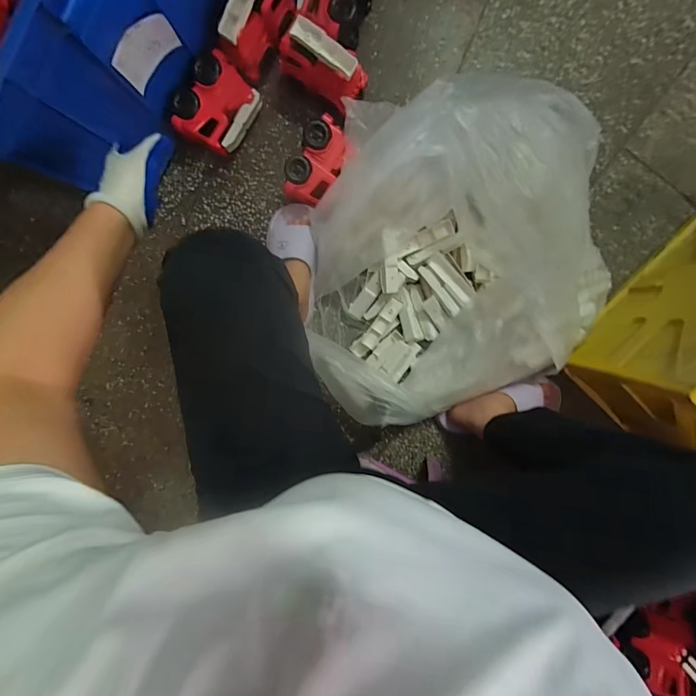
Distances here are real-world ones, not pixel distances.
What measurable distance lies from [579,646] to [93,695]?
24.4cm

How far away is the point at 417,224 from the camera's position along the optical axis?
0.684 meters

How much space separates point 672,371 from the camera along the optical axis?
1.583 feet

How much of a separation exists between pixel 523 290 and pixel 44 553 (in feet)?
2.173

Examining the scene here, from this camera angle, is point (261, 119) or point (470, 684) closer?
point (470, 684)

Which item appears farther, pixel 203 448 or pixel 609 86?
pixel 609 86

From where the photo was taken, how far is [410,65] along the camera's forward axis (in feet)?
2.349

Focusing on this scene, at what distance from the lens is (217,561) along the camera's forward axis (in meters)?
0.172

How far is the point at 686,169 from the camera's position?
71.8 centimetres

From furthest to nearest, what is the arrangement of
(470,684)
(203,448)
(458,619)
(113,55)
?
(113,55)
(203,448)
(458,619)
(470,684)

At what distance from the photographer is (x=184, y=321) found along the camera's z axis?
426 millimetres

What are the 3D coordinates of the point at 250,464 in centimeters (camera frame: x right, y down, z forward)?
(-12.2, 14.6, 45.8)

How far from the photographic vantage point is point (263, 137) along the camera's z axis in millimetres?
742

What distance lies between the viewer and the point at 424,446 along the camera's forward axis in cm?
81.2

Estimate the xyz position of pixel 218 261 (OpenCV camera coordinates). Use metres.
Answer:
(-0.153, -0.102, 0.433)

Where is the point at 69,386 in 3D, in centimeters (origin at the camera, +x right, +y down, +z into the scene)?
(-22.8, 3.2, 30.0)

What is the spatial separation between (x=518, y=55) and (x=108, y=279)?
2.684 feet

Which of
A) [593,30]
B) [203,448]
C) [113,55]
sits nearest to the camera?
[203,448]

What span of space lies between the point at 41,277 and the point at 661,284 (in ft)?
2.876

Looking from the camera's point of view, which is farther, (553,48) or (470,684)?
(553,48)

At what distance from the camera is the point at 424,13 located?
693 millimetres

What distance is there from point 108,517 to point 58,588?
0.047 meters
